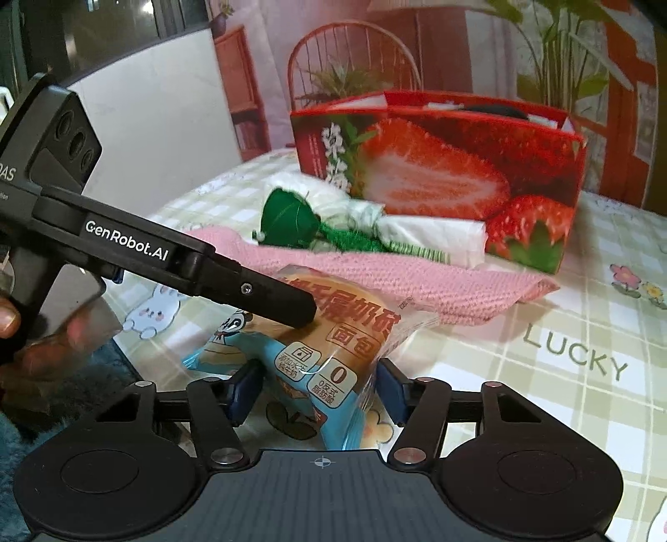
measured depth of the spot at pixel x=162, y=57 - 82.9 cm
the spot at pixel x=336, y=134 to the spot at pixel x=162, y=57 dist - 109.9 cm
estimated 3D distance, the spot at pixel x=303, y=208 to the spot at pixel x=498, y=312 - 17.5 cm
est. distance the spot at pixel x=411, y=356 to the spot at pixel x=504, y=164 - 16.7 cm
